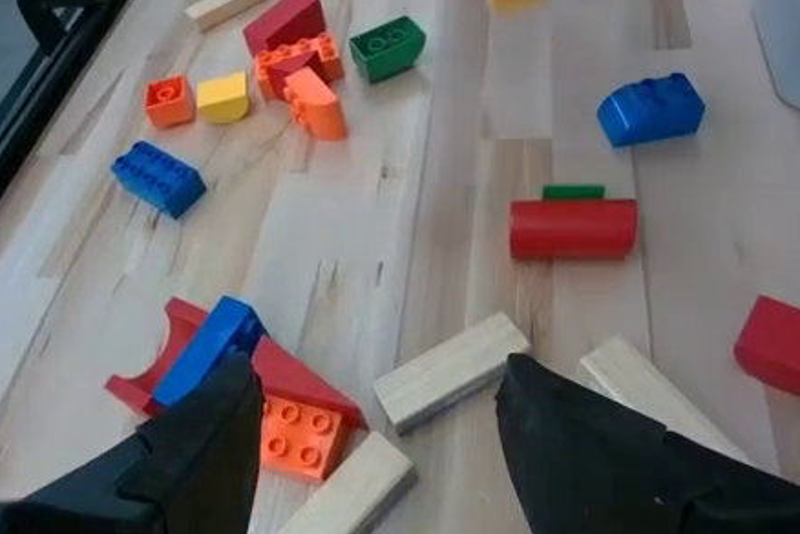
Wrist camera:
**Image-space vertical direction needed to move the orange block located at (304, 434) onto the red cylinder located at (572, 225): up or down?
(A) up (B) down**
(A)

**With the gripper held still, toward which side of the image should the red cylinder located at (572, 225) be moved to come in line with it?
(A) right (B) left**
(B)

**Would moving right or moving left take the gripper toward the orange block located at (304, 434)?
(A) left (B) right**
(A)

